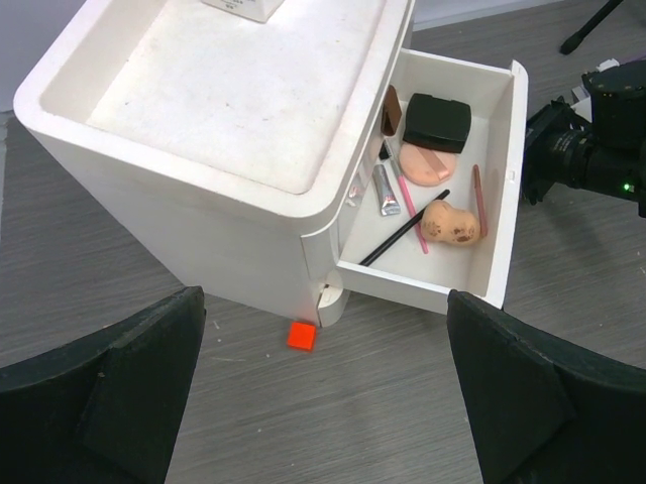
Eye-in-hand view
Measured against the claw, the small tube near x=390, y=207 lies right.
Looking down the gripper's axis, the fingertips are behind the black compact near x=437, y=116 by 30.3 cm.
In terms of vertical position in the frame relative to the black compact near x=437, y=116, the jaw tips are further down.
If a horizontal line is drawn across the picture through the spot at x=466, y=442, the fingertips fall above it.
